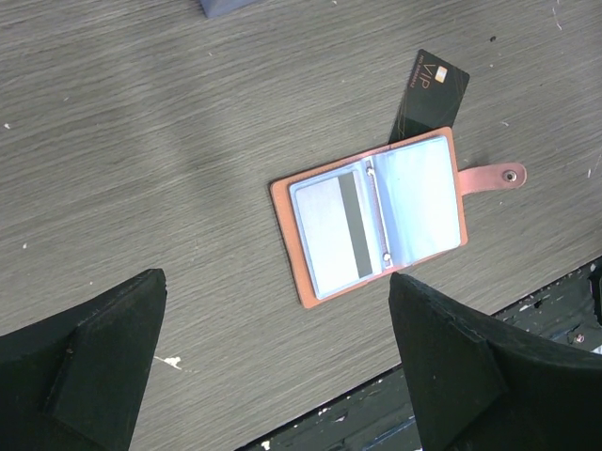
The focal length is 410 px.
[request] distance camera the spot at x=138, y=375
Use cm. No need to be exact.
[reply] It's about 12 centimeters away.
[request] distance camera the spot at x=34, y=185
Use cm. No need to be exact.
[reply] It's about 24 centimeters away.
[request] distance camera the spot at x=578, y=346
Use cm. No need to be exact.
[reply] It's about 46 centimeters away.
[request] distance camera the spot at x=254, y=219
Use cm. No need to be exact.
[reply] It's about 30 centimeters away.
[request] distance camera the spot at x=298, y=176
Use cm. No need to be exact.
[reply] It's about 30 centimeters away.
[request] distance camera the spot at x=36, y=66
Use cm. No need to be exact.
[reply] It's about 23 centimeters away.
